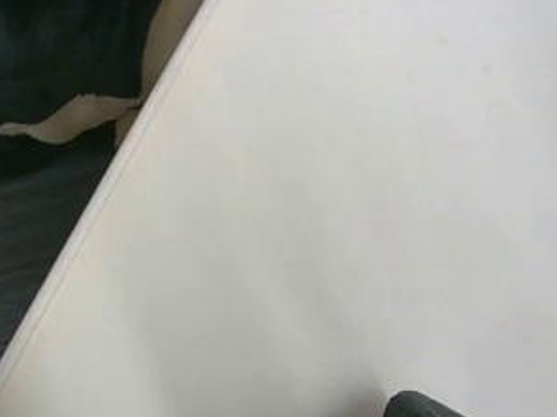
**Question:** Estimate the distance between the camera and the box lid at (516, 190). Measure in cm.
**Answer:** ~18.3 cm.

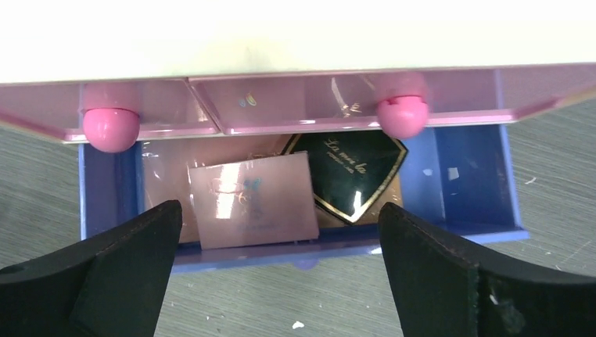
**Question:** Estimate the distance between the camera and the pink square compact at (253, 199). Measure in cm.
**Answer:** ~19.8 cm.

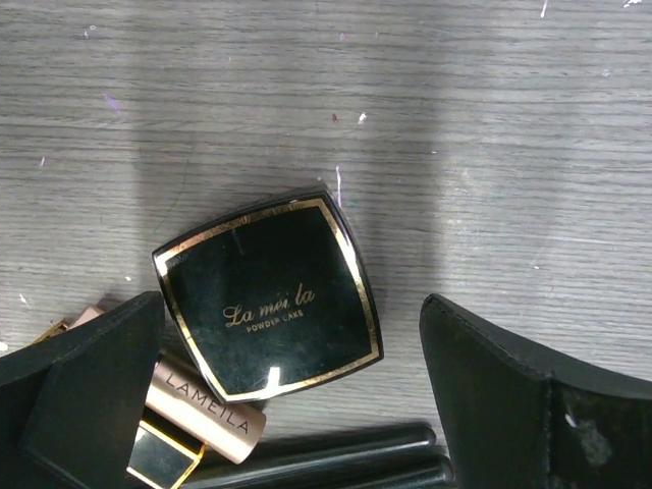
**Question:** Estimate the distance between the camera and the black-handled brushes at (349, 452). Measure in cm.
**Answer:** ~17.4 cm.

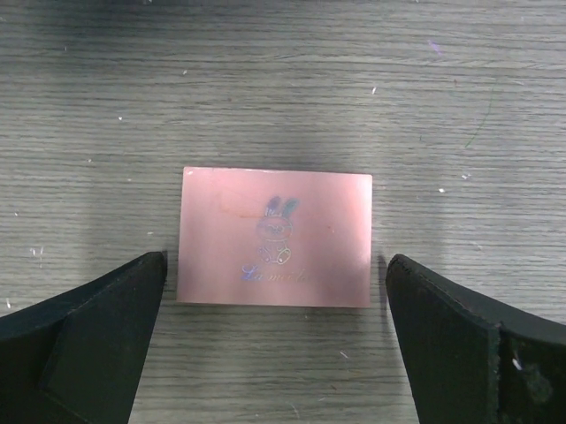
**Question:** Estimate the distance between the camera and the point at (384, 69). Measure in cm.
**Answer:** ~16.4 cm.

